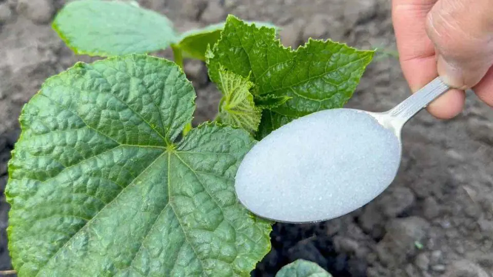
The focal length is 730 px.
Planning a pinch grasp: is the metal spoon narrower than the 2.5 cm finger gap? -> No
